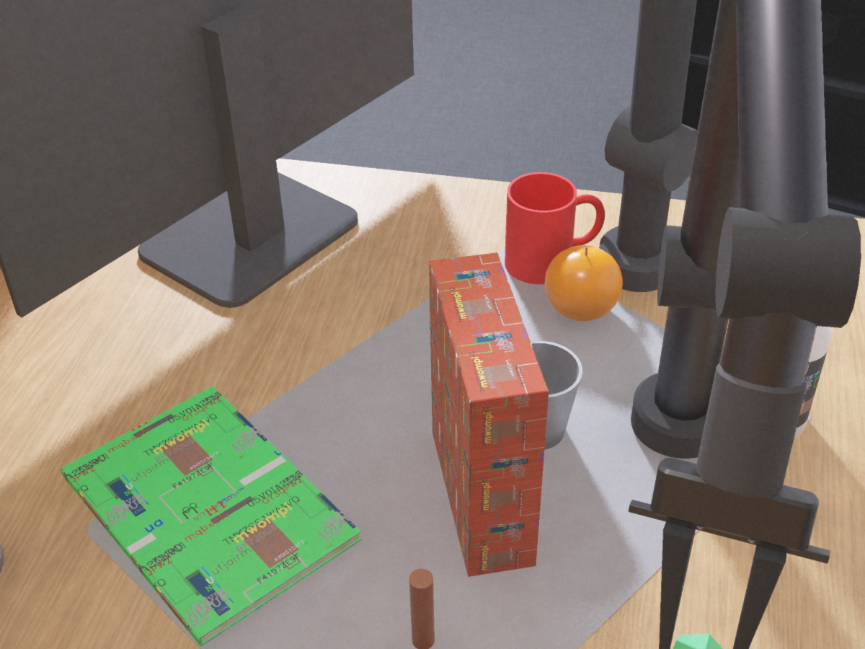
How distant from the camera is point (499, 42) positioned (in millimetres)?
3350

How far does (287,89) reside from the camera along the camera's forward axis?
128.0 cm

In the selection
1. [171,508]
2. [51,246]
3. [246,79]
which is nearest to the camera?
[171,508]

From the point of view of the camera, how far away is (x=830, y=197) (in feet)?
8.90

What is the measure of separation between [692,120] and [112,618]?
237.2 cm

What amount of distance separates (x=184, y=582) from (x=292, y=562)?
90 mm

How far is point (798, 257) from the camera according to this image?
679mm

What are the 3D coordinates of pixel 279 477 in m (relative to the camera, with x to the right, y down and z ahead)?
(-0.140, 0.139, 1.047)

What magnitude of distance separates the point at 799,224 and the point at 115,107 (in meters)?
0.68

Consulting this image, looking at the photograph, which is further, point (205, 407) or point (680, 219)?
point (680, 219)

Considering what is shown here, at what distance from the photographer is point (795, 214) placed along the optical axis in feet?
2.27

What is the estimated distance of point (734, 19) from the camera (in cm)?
78.7

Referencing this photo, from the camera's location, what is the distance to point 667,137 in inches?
44.95

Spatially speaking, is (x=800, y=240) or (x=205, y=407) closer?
(x=800, y=240)

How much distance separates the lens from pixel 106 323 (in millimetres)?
1230

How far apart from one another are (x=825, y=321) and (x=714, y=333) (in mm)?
295

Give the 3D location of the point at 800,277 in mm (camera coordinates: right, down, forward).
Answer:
(218, -27, 679)
